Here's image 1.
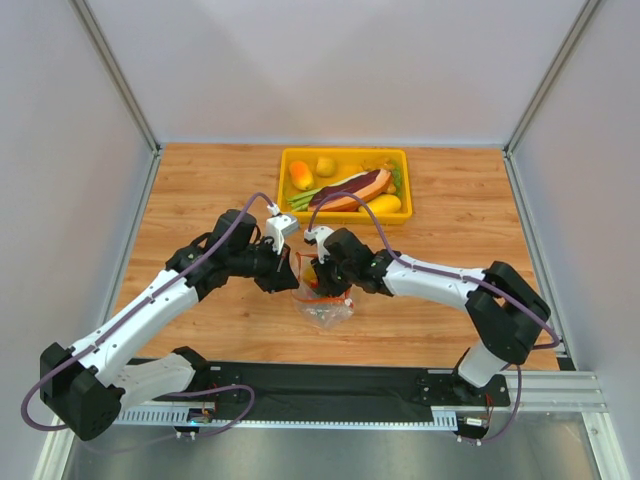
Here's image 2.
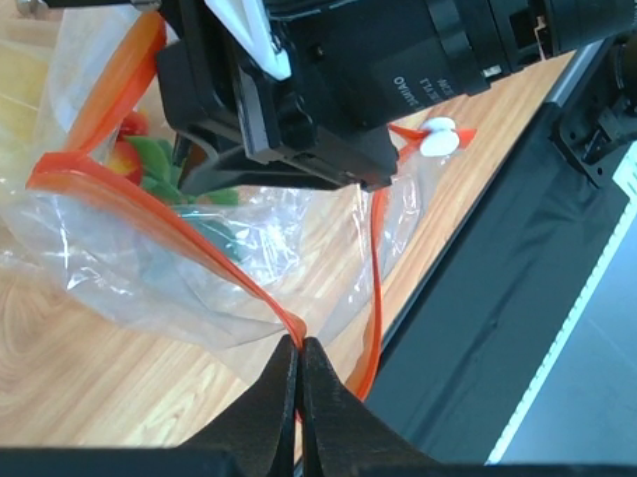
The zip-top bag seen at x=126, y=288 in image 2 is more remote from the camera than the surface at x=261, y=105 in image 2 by 14.1 cm.
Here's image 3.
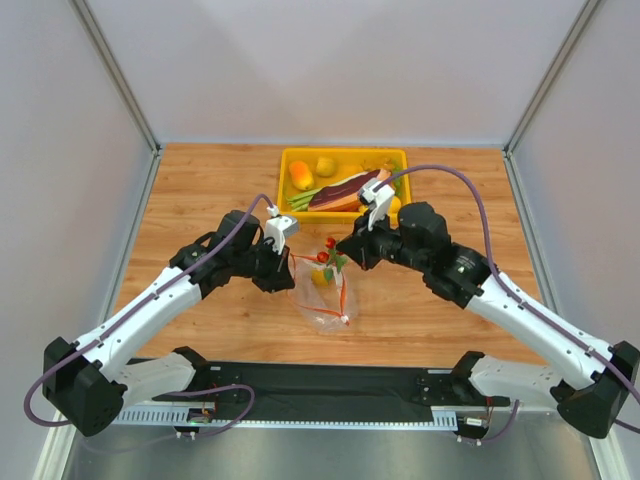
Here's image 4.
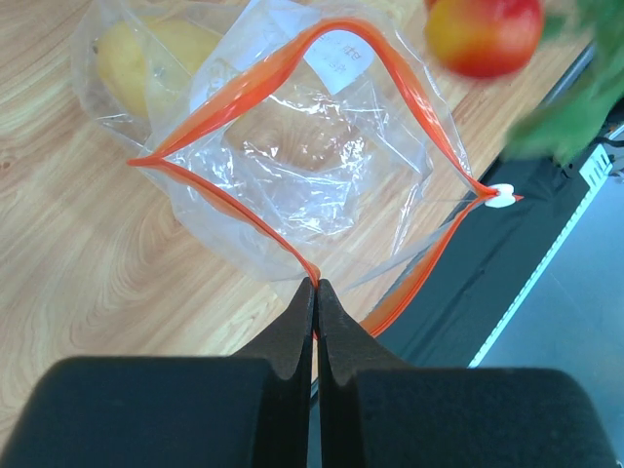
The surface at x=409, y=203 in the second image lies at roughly 36.0 cm from the camera.
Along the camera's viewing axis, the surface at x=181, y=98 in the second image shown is 14.0 cm out.
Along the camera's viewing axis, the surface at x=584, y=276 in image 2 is 44.1 cm out.
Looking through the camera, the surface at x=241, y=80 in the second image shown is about 13.8 cm away.
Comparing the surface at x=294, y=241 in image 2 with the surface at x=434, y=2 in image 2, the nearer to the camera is the surface at x=434, y=2 in image 2.
